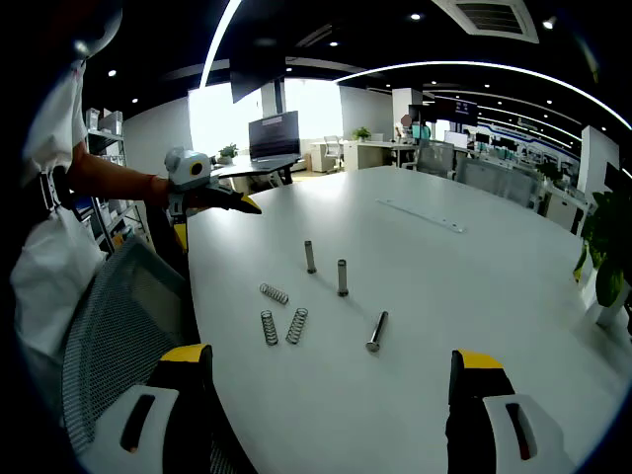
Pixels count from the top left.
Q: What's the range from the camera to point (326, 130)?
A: Point (326, 130) sits about 4.422 m away.
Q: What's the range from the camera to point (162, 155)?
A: Point (162, 155) sits about 2.634 m away.
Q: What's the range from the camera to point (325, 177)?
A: Point (325, 177) sits about 0.985 m away.
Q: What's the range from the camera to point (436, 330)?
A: Point (436, 330) sits about 0.234 m away.
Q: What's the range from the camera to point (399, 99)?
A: Point (399, 99) sits about 4.310 m away.
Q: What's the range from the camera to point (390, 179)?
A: Point (390, 179) sits about 0.902 m away.
